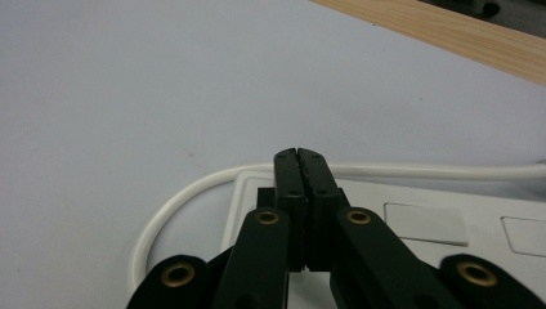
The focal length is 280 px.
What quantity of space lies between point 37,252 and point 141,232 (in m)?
0.047

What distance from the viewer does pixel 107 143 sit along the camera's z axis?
162 mm

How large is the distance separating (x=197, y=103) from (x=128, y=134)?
0.148 ft

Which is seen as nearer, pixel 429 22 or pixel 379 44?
pixel 379 44

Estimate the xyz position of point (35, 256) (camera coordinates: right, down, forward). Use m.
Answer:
(-0.108, 0.046, 0.127)

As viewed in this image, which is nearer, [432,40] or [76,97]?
[76,97]

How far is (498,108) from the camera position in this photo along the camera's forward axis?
169 millimetres

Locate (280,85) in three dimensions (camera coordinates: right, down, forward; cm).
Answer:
(0.5, -4.6, 18.5)

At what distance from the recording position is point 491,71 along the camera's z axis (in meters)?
0.188

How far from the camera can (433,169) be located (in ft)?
0.414

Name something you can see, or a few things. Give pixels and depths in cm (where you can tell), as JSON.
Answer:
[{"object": "power strip", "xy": [411, 215], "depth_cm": 10.7}, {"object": "cable", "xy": [193, 187]}]

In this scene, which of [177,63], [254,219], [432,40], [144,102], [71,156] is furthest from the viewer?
[432,40]

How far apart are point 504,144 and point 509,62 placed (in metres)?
0.116

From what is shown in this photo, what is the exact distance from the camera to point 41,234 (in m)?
0.133

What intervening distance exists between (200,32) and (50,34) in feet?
0.404

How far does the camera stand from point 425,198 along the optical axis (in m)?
0.110

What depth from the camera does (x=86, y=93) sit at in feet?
0.609

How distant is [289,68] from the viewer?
0.637 ft
